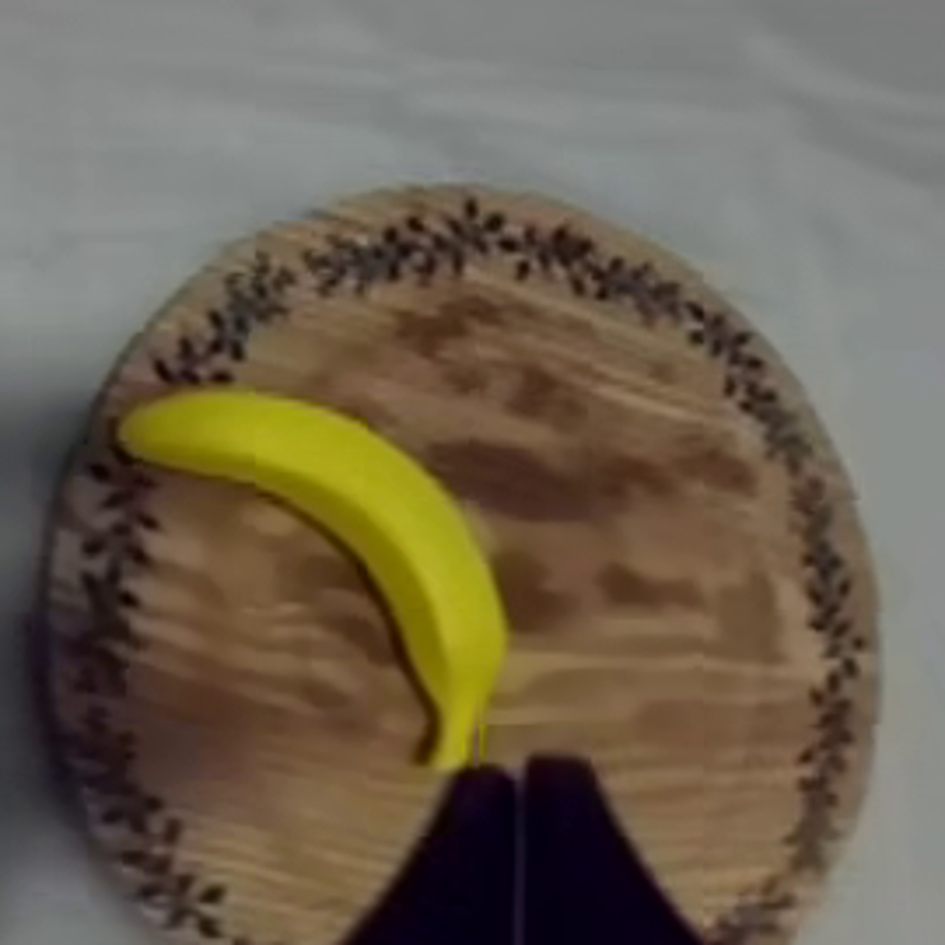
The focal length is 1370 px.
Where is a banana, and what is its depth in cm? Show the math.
Pixel: (271, 442)
Endpoints: (210, 392), (496, 685)
Apparent size = sqrt((496 - 210)^2 + (685 - 392)^2) = 409 px
Real size: about 12.4 cm
Depth = focal length * real size / apparent size = 1370 * 12.4 / 409 = 41.5 cm
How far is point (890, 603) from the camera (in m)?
0.533
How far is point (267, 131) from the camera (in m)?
0.437
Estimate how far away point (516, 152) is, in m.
0.483
